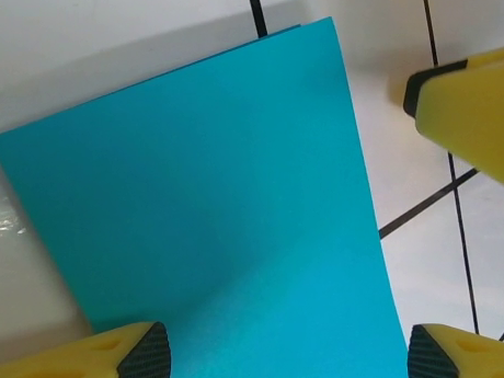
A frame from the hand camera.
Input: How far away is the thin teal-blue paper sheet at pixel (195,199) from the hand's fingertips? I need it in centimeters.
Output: ~4.1 cm
